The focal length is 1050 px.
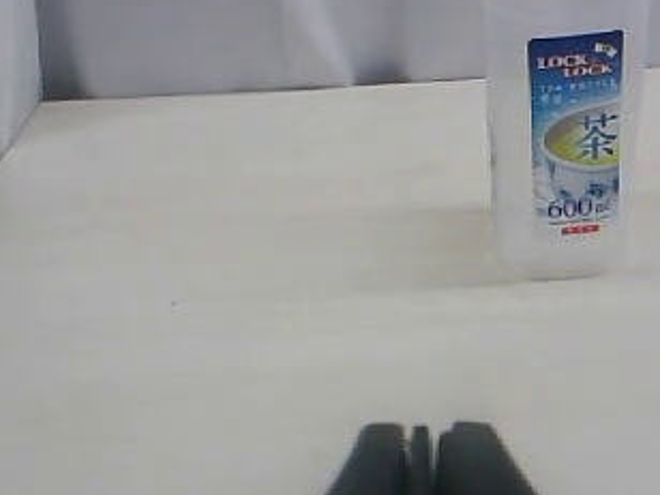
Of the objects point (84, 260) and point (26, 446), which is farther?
point (84, 260)

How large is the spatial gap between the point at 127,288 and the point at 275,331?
0.277ft

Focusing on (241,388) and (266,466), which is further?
(241,388)

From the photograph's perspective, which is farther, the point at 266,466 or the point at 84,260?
the point at 84,260

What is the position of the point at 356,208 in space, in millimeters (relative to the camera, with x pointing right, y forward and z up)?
(14, 550, 20)

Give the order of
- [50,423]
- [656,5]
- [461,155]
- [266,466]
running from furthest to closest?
[656,5], [461,155], [50,423], [266,466]

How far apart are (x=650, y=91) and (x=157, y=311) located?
33.7 cm

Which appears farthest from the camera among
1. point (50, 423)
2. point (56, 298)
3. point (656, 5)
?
point (656, 5)

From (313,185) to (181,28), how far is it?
0.16 metres

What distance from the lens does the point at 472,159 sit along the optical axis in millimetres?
585

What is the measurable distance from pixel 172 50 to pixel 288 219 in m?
0.19

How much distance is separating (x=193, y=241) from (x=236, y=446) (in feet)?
0.52

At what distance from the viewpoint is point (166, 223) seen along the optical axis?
1.830 feet

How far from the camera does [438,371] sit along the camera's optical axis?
0.43 m

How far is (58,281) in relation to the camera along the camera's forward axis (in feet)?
1.71

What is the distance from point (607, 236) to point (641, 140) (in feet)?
0.47

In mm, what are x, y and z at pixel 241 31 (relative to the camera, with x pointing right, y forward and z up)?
(-54, 669, 134)

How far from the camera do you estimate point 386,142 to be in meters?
0.61

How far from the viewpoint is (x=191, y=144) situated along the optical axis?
635mm

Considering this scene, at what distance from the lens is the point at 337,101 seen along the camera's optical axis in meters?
0.67

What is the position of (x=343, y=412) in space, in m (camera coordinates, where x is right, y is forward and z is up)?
(0.006, 0.417, -0.065)

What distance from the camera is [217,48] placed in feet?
2.22

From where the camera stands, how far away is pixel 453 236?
1.701 feet
